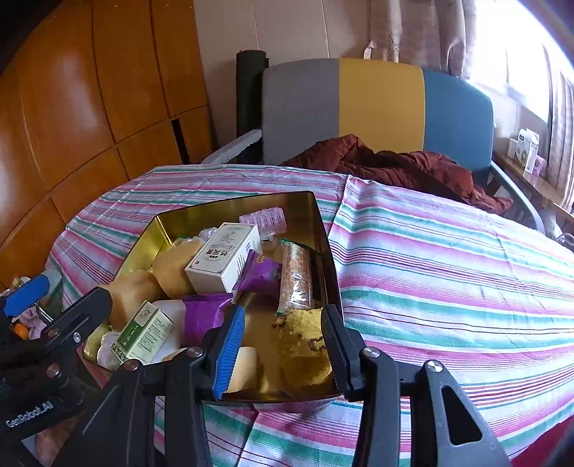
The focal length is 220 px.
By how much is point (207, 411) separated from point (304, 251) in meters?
0.204

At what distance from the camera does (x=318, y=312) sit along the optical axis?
16.2cm

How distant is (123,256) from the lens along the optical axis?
1.166 feet

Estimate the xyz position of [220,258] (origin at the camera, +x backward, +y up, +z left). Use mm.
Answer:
(-233, -8, 67)

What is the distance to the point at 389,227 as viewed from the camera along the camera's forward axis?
1.069ft

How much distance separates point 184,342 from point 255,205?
0.227m

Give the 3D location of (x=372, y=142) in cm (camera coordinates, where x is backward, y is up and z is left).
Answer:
(-80.8, 46.2, -38.6)

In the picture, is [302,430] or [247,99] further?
[247,99]

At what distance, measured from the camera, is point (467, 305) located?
0.680ft

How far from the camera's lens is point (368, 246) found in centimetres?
30.0

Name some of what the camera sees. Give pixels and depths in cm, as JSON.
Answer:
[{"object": "gold tin box", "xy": [229, 206], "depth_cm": 34.2}, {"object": "yellow patterned cloth", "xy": [305, 348], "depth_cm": 14.2}, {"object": "white carton", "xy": [224, 258], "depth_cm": 23.2}, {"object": "green-and-white carton", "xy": [141, 336], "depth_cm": 16.6}, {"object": "round table", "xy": [448, 258], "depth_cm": 26.7}, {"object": "wrapped snack bar", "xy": [296, 280], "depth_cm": 22.1}]

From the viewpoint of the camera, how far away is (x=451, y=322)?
19.6 centimetres

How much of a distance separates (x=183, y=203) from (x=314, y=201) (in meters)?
0.316

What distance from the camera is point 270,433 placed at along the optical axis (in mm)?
145

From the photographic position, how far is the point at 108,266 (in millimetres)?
339

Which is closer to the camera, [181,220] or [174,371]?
[174,371]

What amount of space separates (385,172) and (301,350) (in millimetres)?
503

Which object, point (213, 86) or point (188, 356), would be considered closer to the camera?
point (188, 356)
